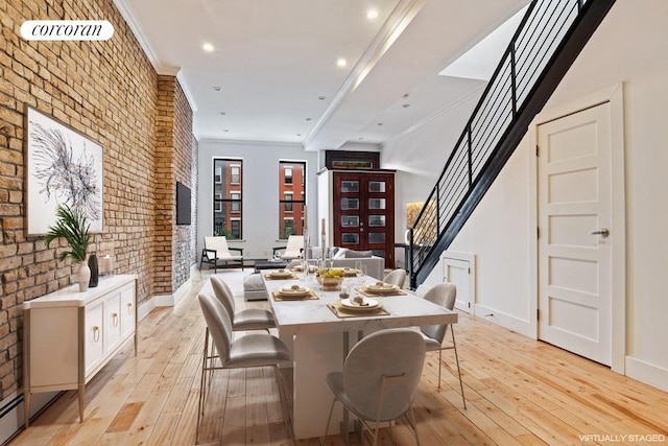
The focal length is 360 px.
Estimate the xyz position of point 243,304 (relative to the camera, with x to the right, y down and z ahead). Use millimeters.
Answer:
(-1330, 1199, 5262)

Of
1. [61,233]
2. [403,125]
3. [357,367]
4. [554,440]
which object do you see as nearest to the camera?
[357,367]

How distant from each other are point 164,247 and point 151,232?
0.29m

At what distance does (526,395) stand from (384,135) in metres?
7.52

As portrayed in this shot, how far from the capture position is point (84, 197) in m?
3.01

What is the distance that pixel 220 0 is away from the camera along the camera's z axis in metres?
3.57

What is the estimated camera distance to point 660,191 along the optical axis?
2.64m

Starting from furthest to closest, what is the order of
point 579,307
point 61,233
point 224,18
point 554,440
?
point 224,18, point 579,307, point 61,233, point 554,440

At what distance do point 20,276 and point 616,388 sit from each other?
414 centimetres

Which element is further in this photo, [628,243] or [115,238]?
[115,238]

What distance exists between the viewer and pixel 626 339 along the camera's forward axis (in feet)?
9.34

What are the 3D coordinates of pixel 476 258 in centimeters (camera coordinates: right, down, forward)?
(186, 46, 465)

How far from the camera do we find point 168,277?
5223 mm

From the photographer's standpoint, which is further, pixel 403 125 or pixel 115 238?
pixel 403 125

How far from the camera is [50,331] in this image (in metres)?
2.21

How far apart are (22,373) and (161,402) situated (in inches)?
33.4

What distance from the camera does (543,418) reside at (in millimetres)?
2271

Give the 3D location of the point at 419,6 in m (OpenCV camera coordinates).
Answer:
(0.78, -1.98, 3.28)

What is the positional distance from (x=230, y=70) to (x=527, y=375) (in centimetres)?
520

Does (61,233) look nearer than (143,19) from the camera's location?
Yes

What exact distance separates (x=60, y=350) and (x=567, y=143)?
14.5 feet

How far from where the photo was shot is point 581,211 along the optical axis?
3266 millimetres

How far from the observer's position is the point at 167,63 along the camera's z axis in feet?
16.4
